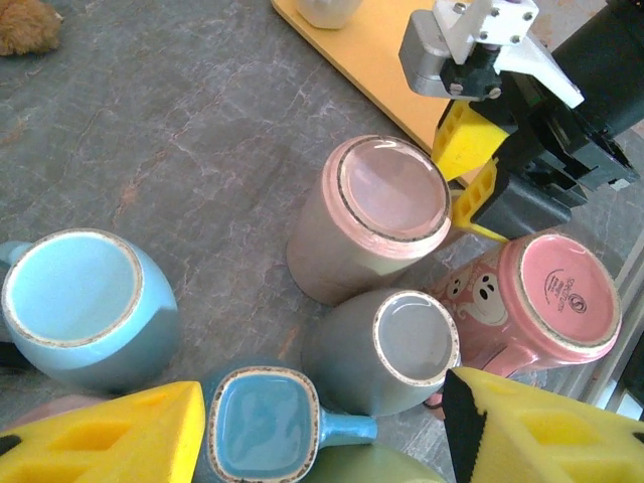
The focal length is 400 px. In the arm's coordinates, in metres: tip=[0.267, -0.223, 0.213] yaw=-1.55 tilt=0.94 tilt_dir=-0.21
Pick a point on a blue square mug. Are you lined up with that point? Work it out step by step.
Blue square mug: pixel (264, 424)
Where the gripper would land if lowered vertically: (260, 410)
Error right in the picture: about 0.001 m
Error up in the picture: about -0.006 m
Picture right, in the arm's axes = (cos(yaw), sin(yaw)) = (cos(-1.55), sin(-1.55)) = (0.021, -1.000)
Picture up, in the arm's axes = (-sin(yaw), cos(yaw)) = (1.000, 0.021)
Move = error right * picture right + error up * picture up = 0.001 * (0.021, -1.000) + (-0.006) * (1.000, 0.021) = (-0.006, -0.001) m
Target = tip + move = (0.267, -0.223) + (-0.006, -0.001) = (0.261, -0.224) m
Distance to move = sqrt((-0.006)^2 + (-0.001)^2) = 0.006 m
Lined up (within 0.02 m)? 0.006 < 0.02, so yes
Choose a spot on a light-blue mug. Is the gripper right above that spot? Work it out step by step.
Light-blue mug: pixel (75, 307)
Where the gripper would land if lowered vertically: (260, 410)
Error right in the picture: about -0.086 m
Error up in the picture: about 0.042 m
Picture right, in the arm's axes = (cos(yaw), sin(yaw)) = (cos(-1.55), sin(-1.55)) = (0.021, -1.000)
Picture up, in the arm's axes = (-sin(yaw), cos(yaw)) = (1.000, 0.021)
Move = error right * picture right + error up * picture up = -0.086 * (0.021, -1.000) + 0.042 * (1.000, 0.021) = (0.040, 0.087) m
Target = tip + move = (0.267, -0.223) + (0.040, 0.087) = (0.307, -0.136) m
Distance to move = sqrt(0.040^2 + 0.087^2) = 0.096 m
Lined up (within 0.02 m)? 0.096 >= 0.02, so no
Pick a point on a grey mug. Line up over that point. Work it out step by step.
Grey mug: pixel (403, 347)
Where the gripper would land if lowered vertically: (260, 410)
Error right in the picture: about 0.074 m
Error up in the picture: about 0.032 m
Picture right, in the arm's axes = (cos(yaw), sin(yaw)) = (cos(-1.55), sin(-1.55)) = (0.021, -1.000)
Picture up, in the arm's axes = (-sin(yaw), cos(yaw)) = (1.000, 0.021)
Move = error right * picture right + error up * picture up = 0.074 * (0.021, -1.000) + 0.032 * (1.000, 0.021) = (0.034, -0.073) m
Target = tip + move = (0.267, -0.223) + (0.034, -0.073) = (0.301, -0.296) m
Distance to move = sqrt(0.034^2 + (-0.073)^2) = 0.081 m
Lined up already (within 0.02 m)? 0.081 >= 0.02, so no
